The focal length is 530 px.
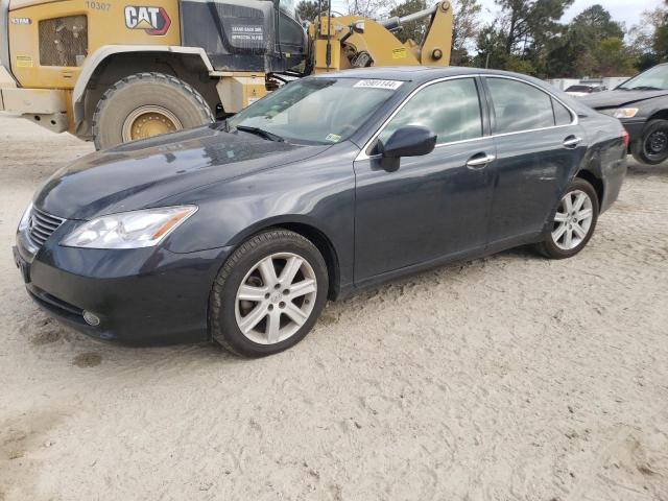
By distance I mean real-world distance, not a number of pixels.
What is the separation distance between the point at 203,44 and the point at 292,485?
21.3ft

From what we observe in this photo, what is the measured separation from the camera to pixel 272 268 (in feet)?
9.24

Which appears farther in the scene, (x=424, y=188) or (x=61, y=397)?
(x=424, y=188)

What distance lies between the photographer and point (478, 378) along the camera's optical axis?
2.78 meters

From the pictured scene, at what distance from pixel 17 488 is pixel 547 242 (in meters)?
3.89

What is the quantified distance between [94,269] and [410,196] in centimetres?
181

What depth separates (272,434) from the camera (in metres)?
2.35

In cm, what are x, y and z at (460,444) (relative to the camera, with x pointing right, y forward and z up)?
(55, 230, -85)

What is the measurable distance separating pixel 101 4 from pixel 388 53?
15.8 ft

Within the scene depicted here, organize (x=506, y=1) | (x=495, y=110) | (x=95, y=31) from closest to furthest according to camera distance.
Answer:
(x=495, y=110) → (x=95, y=31) → (x=506, y=1)

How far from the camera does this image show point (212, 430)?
2373 millimetres

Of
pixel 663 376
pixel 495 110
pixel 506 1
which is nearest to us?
pixel 663 376

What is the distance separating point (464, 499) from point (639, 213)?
5202mm

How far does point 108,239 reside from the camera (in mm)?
2475

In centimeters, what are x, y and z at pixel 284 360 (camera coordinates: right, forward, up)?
(-27, 292, -61)

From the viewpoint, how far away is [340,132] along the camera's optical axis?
3.23m

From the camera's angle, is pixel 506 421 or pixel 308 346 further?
pixel 308 346

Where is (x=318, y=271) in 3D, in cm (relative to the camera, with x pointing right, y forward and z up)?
(-9, 299, -12)

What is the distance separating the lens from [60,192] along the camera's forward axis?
9.37 ft

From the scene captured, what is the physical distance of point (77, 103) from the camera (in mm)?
6641

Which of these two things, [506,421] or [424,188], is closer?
[506,421]

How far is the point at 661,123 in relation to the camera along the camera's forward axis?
7.81 m

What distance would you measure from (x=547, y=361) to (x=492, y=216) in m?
1.17
